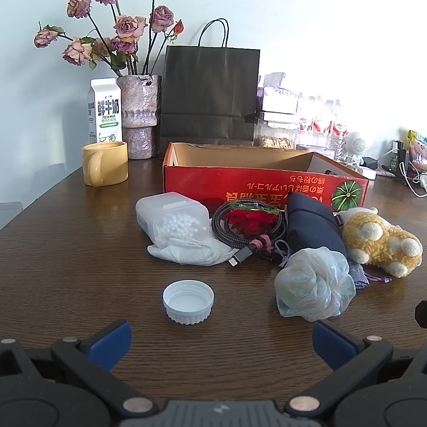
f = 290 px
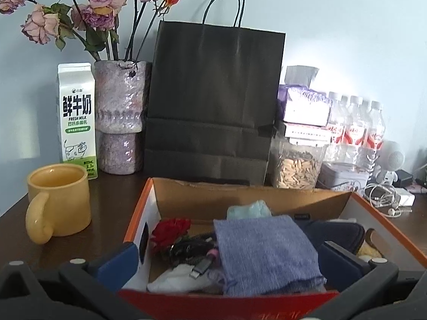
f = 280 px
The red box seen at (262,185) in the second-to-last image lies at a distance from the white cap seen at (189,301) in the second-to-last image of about 23.9 cm.
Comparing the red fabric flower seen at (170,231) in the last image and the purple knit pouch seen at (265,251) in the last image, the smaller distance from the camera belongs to the purple knit pouch.
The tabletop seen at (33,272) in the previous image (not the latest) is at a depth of 26.3 cm.
